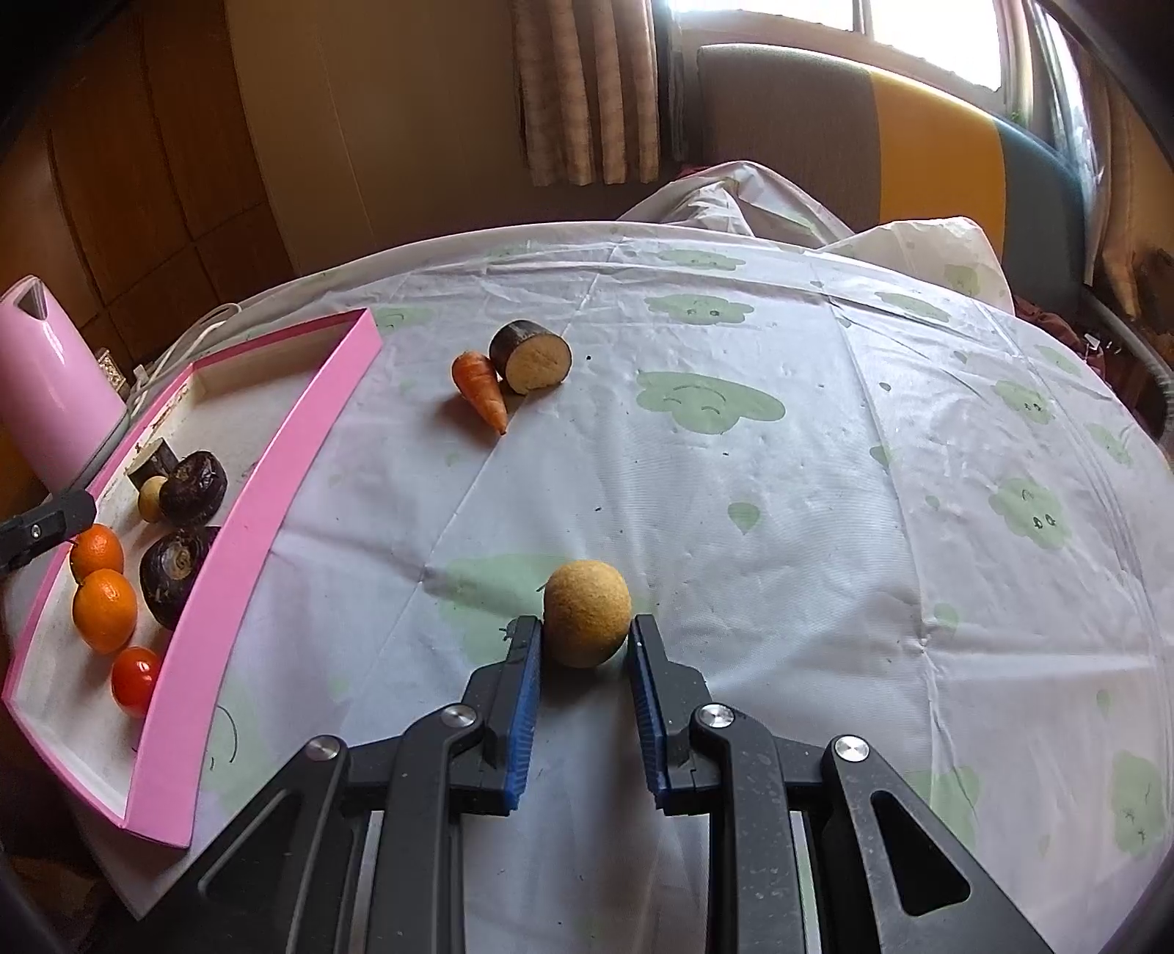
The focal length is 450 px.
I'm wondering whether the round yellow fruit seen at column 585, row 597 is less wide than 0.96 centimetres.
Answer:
nope
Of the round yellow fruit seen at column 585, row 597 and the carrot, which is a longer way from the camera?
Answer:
the carrot
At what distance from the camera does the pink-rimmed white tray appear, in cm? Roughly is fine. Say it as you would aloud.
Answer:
twenty-four centimetres
